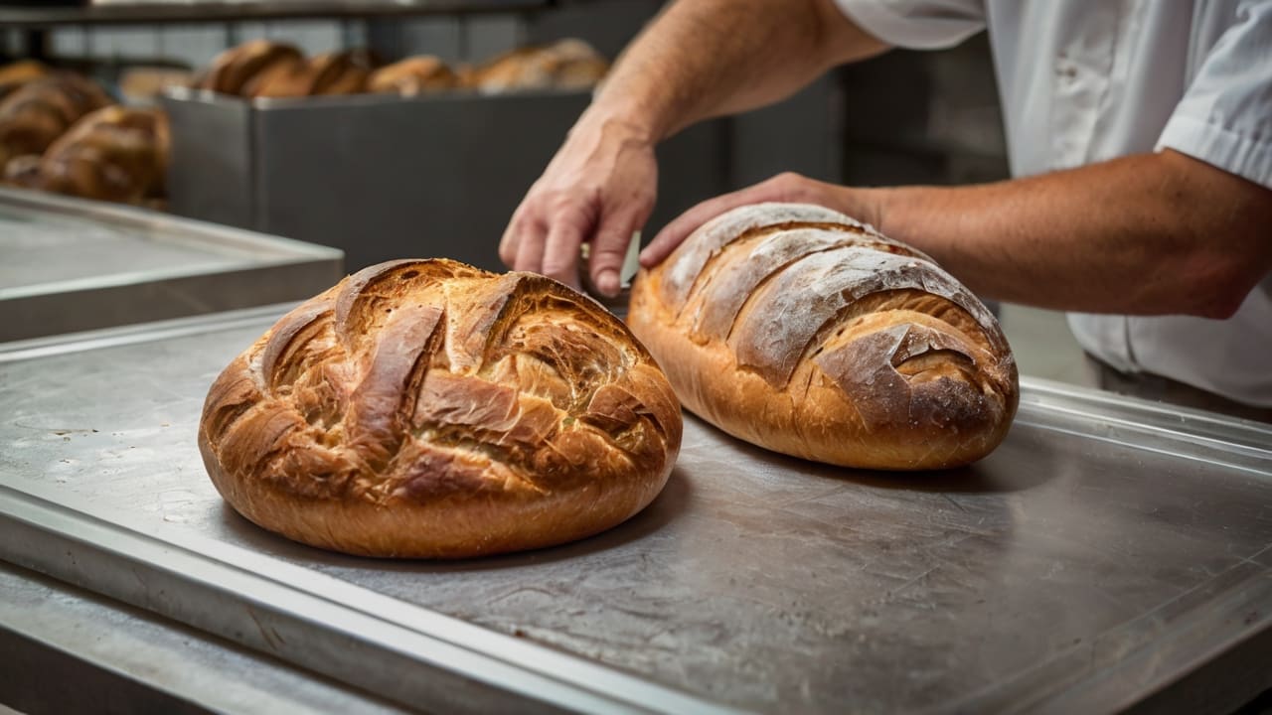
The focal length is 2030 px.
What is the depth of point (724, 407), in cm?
120.7
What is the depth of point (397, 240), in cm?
232.2
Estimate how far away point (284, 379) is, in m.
1.09
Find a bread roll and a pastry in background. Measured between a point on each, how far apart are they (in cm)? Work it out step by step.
Bread roll: pixel (439, 416), depth ~ 105.2 cm
Pastry in background: pixel (109, 157), depth ~ 224.8 cm
Offset in the image plane ~ 54.4 cm
Depth offset = 224.8 - 105.2 = 119.6 cm
Total distance = sqrt(offset in the image plane**2 + depth offset**2) = sqrt(54.4**2 + 119.6**2) = 131.4 cm
